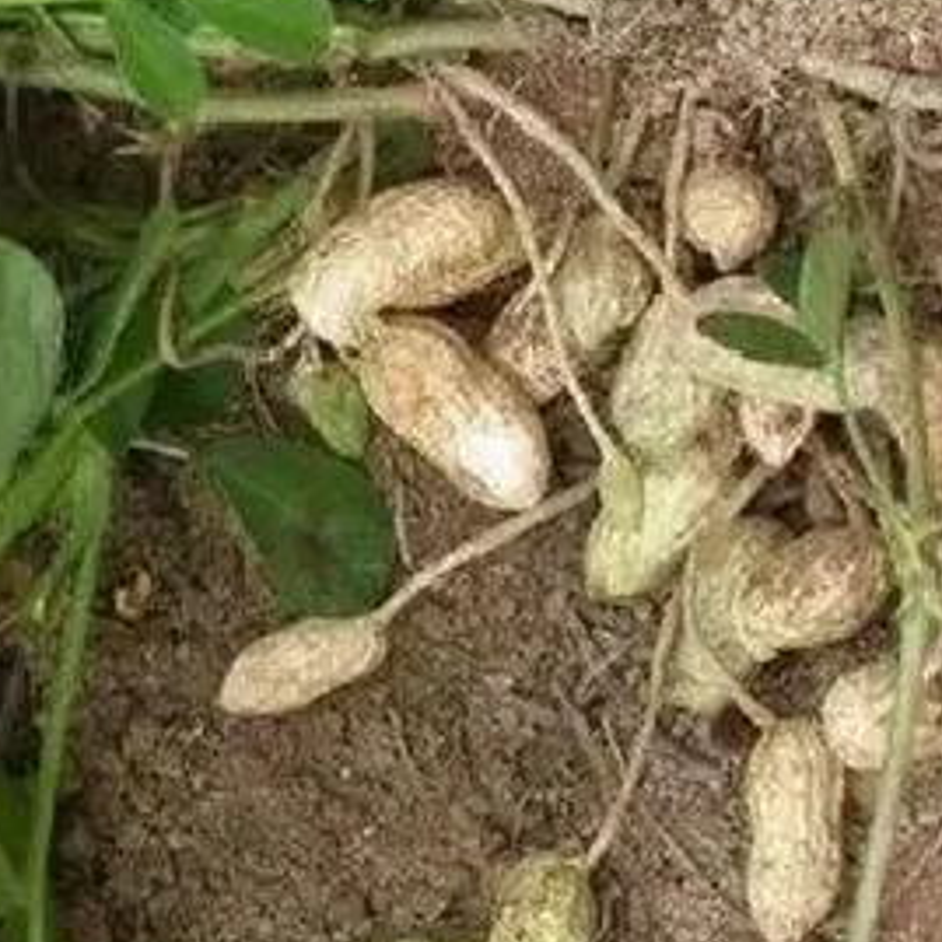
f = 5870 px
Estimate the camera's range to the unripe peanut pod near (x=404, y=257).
76.5 centimetres from the camera.

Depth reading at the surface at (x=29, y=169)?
About 80.4 centimetres from the camera.

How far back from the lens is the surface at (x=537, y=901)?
Close to 77.6 centimetres.

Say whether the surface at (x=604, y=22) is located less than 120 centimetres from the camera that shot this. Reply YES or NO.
YES

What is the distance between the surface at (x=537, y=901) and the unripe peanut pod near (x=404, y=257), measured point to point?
approx 8.7 centimetres

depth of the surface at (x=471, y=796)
That's 80.0 centimetres.

